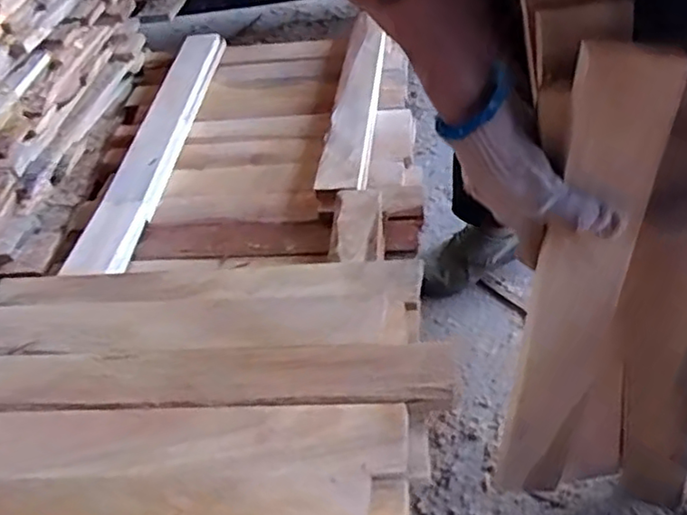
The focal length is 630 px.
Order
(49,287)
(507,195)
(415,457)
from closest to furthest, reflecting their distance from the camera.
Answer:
1. (507,195)
2. (415,457)
3. (49,287)

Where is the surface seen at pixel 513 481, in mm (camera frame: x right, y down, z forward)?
(177, 221, 675)

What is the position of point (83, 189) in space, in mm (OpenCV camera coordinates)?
(-423, -123, 1090)

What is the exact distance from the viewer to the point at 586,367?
54.3 centimetres

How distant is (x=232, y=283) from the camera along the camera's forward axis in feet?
2.555

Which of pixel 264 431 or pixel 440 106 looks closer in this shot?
pixel 440 106

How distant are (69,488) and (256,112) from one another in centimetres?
70.6

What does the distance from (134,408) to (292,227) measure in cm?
33.1

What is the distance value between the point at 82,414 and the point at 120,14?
0.849 meters

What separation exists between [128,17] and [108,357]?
2.655 feet

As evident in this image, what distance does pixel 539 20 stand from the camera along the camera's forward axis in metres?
0.380

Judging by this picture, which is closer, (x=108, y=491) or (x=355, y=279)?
(x=108, y=491)

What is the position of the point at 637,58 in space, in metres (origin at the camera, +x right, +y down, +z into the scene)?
(0.175, -0.118, 0.344)

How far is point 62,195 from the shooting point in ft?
3.527

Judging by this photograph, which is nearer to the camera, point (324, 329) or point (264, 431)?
point (264, 431)

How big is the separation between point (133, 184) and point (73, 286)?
21.2cm

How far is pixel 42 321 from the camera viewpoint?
76.6 centimetres

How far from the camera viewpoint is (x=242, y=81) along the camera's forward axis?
1.226 metres

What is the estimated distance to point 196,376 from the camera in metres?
0.685

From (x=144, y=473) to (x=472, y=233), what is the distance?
594 mm

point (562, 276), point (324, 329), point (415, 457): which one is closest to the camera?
point (562, 276)

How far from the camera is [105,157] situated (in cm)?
112.2

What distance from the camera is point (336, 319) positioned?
700mm
